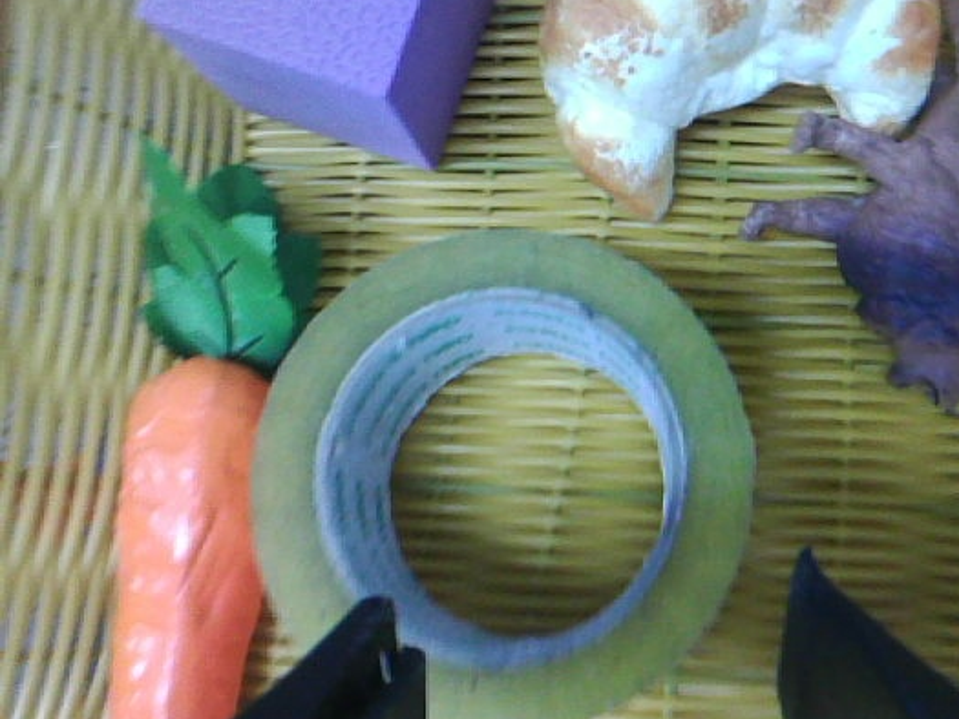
how should the end effector move to reach the purple block, relative to itself 0.051 m left, 0.071 m up, 0.116 m forward
Along the approach direction, how far must the gripper still advance to reach the tape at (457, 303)? 0.105 m
Compute the up-down displacement of the toy carrot at (232, 276) from the gripper's pointing axis in the gripper's frame. 0.024 m up
